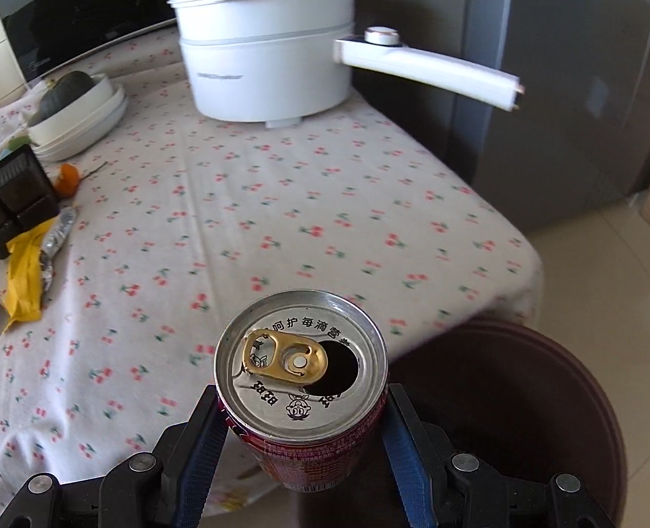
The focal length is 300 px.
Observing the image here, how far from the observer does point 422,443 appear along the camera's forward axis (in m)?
0.08

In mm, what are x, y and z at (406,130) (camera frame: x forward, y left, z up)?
(601, -148, 243)

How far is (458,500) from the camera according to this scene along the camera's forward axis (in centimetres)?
6.2

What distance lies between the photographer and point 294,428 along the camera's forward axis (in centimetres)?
8.1

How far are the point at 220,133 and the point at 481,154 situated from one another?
35.1cm

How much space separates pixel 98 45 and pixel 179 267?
18.31 inches

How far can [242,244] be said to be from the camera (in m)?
0.28

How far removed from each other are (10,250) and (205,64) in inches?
12.13

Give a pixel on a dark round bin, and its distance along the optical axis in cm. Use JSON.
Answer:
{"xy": [523, 405], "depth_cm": 28.6}

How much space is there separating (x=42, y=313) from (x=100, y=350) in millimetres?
107

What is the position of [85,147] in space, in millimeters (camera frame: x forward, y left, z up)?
(414, 346, 181)

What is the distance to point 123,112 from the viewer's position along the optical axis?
445mm

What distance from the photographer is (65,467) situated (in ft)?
0.54

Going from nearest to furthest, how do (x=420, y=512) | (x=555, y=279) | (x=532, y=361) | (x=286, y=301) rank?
(x=420, y=512)
(x=286, y=301)
(x=532, y=361)
(x=555, y=279)

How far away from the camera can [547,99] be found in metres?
0.41

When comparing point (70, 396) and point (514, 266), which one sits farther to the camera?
point (514, 266)

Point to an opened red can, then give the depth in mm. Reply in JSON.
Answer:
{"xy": [305, 386], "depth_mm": 89}

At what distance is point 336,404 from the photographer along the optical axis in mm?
85

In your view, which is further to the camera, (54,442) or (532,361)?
(532,361)
